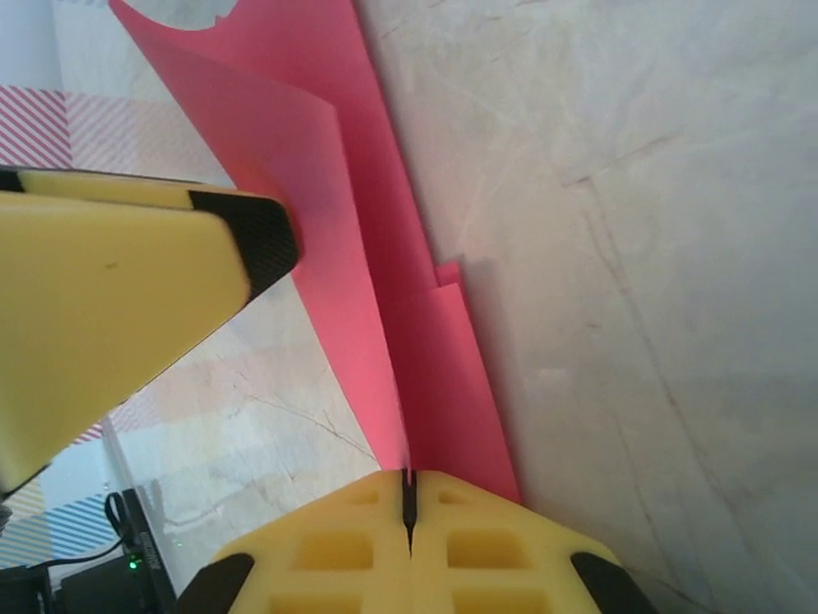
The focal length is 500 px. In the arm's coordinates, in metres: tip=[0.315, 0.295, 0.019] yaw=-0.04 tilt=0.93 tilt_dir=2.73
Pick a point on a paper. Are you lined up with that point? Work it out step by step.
Paper: pixel (276, 88)
Spot straight below the gripper: (445, 483)
Gap right in the picture: about -0.033 m
Gap up in the picture: about 0.078 m
Picture right, in the arm's axes = (cos(yaw), sin(yaw)) = (cos(-0.04), sin(-0.04)) = (0.999, -0.040)
Picture up, in the arm's axes = (-sin(yaw), cos(yaw)) = (0.040, 0.999)
Move = gap right * picture right + gap up * picture up = -0.033 * (0.999, -0.040) + 0.078 * (0.040, 0.999) = (-0.030, 0.079) m
Goal = tip + move = (0.315, 0.295) + (-0.030, 0.079) = (0.285, 0.374) m
Distance to move = sqrt((-0.030)^2 + 0.079^2) = 0.085 m
Lined up (within 0.02 m)? 0.085 >= 0.02, so no
